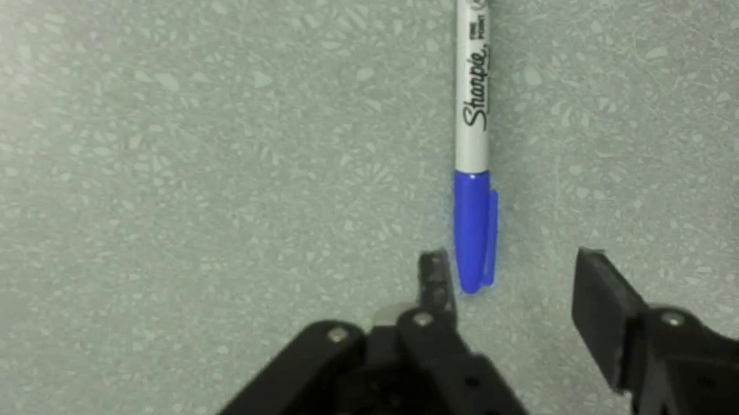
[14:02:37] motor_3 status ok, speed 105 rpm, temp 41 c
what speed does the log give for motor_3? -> the log gives a speed of 105 rpm.
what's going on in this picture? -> a capped pen lies on a speckled surface, with a robot gripper's dark fingers reaching in from the bottom edge.
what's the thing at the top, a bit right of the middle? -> a sharpie marker
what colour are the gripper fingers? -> the gripper fingers are black.
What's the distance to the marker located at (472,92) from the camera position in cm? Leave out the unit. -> 20.2
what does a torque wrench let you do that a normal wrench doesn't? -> it lets you tighten a bolt to a specific torque.
